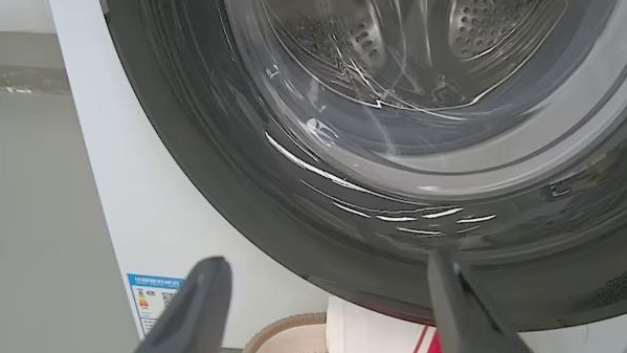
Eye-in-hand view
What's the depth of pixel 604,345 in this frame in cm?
~56.0cm
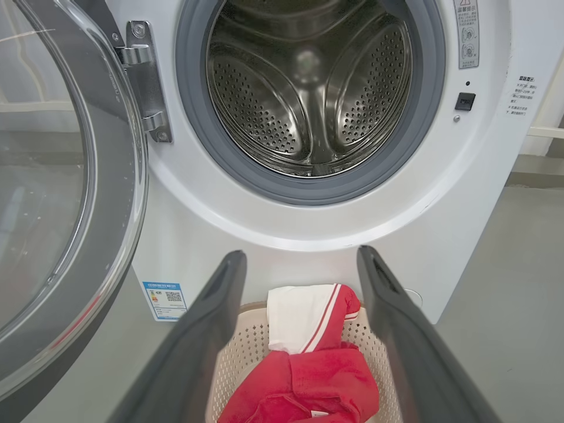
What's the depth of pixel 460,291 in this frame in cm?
~63.9cm
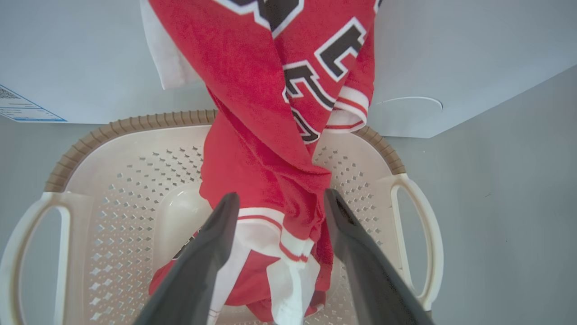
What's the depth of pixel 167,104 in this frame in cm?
~23.0cm
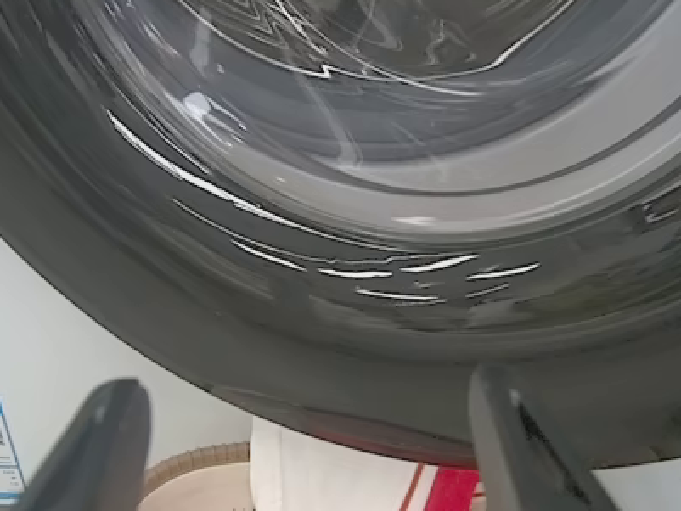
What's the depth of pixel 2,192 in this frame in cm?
~38.2cm
